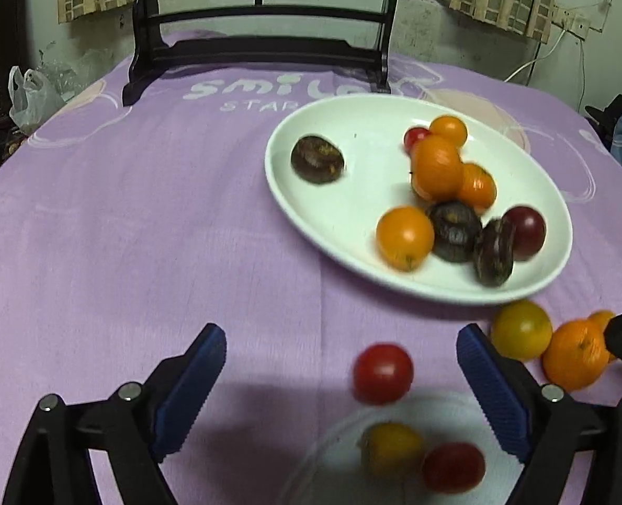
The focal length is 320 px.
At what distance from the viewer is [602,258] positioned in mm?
212

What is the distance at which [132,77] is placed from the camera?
0.34m

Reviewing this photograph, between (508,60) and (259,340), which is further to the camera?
(508,60)

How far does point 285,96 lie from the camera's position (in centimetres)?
33.7

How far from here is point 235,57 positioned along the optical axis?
37.8 cm

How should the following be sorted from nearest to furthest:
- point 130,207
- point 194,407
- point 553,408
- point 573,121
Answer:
point 553,408 → point 194,407 → point 130,207 → point 573,121

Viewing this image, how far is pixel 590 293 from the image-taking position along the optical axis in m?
0.19

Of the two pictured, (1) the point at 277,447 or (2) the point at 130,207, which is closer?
(1) the point at 277,447

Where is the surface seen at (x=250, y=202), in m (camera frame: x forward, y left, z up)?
(0.233, 0.045, 0.036)

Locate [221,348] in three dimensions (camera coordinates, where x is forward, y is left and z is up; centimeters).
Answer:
(11.2, 3.3, -3.6)

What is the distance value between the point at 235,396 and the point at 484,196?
0.21m

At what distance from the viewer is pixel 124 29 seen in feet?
2.59

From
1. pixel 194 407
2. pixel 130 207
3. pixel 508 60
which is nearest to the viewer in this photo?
pixel 194 407

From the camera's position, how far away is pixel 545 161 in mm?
298

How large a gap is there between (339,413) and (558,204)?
24.2 centimetres

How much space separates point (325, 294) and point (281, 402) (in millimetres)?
69

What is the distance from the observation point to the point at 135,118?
12.29 inches

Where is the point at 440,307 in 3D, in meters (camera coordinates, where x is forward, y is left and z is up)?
(0.186, -0.079, -0.035)

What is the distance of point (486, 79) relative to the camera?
0.44m

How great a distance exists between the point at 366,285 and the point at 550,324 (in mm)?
117

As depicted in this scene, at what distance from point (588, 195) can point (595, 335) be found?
0.776 ft

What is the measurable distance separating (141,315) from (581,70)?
4.770ft

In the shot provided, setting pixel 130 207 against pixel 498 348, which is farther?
pixel 130 207
